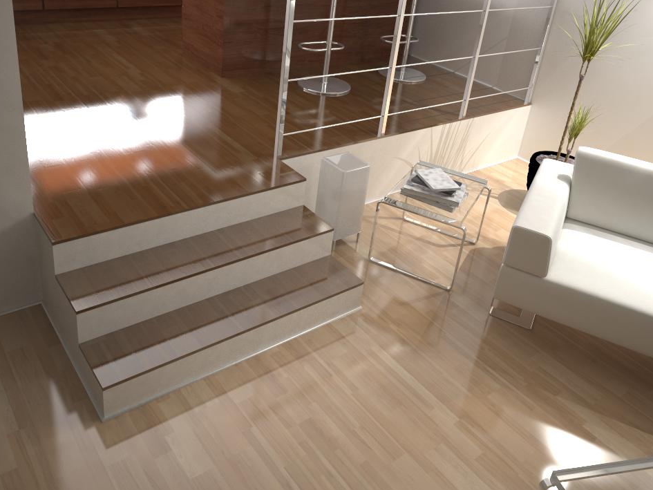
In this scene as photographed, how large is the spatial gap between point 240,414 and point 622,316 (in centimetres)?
157

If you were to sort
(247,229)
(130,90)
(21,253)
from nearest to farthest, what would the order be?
(21,253) → (247,229) → (130,90)

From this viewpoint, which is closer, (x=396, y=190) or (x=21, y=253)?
(x=21, y=253)

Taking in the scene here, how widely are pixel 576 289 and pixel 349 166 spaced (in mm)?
1211

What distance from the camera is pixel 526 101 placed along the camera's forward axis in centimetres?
444

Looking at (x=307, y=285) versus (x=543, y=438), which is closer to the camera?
(x=543, y=438)

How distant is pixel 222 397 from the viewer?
94.4 inches

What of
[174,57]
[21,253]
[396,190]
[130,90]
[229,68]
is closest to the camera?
[21,253]

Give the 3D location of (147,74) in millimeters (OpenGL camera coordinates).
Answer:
(-1234, 1168, -4040)

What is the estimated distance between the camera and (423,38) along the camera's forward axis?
507 centimetres

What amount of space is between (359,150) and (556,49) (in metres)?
1.79

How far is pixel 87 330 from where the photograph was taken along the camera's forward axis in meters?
2.32

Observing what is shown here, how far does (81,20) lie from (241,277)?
3540 millimetres

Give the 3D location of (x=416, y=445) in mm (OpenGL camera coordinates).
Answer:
(324, -713, -2320)

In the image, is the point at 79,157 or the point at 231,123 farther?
the point at 231,123

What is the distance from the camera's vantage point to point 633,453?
241 cm

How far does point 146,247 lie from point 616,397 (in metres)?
2.06

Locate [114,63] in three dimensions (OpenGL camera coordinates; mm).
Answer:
(-1511, 1284, -4161)

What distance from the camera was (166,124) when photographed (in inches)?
132

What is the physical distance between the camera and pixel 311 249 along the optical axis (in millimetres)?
2897

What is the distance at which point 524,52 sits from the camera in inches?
172

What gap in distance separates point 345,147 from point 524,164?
182cm

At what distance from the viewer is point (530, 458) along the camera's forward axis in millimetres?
2333
